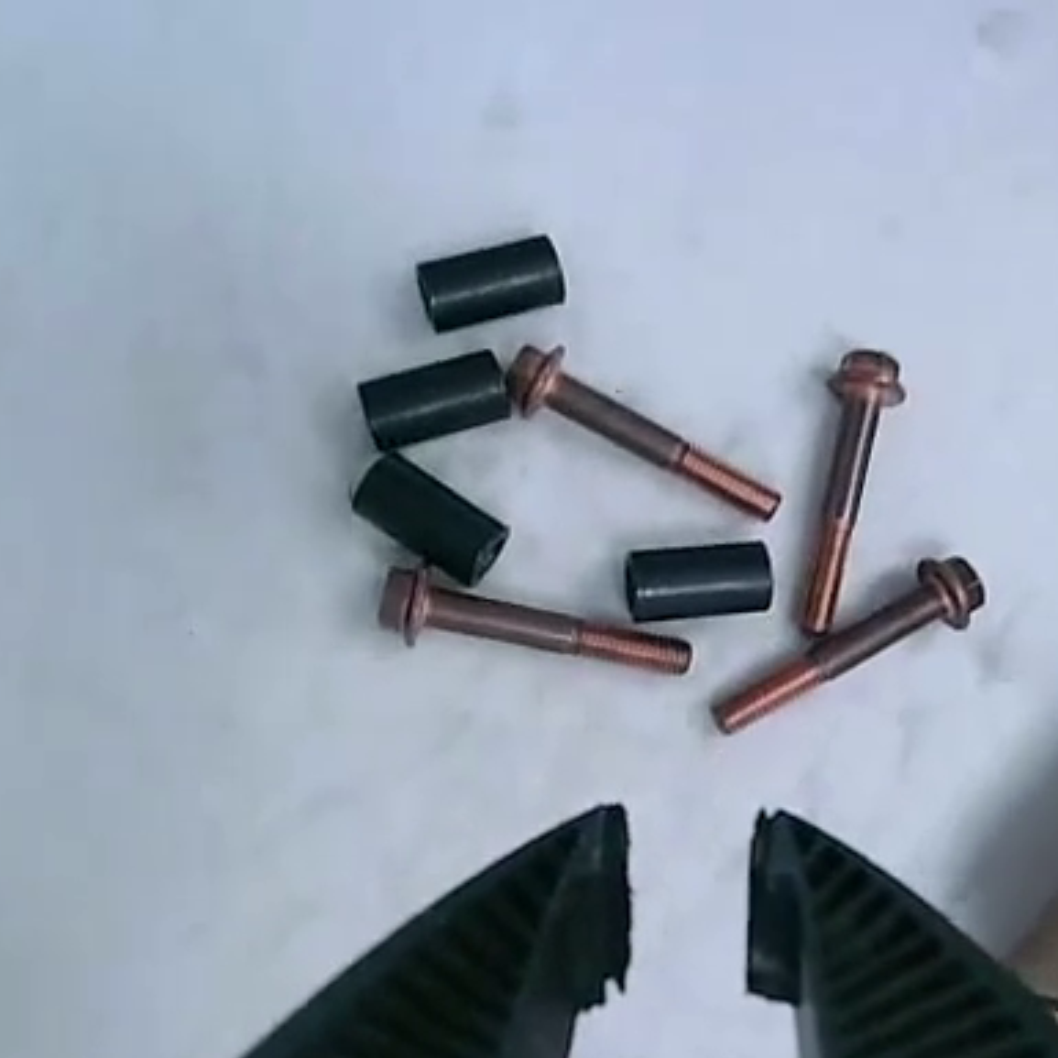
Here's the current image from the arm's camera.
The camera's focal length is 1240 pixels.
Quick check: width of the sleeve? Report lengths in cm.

1.7 centimetres

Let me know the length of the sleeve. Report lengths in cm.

3.6 centimetres

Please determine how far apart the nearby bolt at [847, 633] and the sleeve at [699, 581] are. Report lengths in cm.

4.0 centimetres

